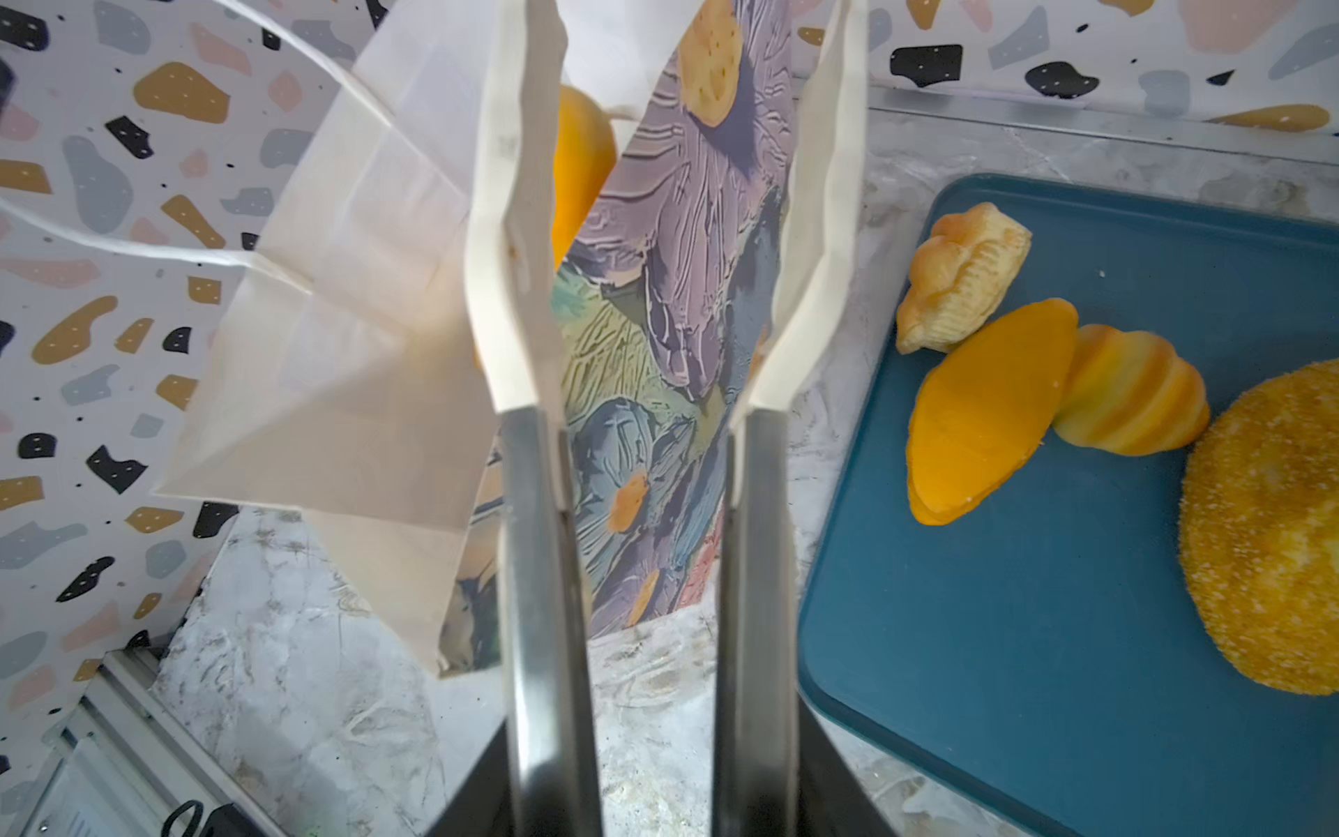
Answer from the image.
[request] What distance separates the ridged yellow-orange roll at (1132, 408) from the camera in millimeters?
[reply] Approx. 260 millimetres
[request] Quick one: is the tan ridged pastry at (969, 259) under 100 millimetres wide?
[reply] Yep
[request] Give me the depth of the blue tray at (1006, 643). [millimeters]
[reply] Approx. 282 millimetres
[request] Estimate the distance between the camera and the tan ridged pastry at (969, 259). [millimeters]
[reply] Approx. 269 millimetres
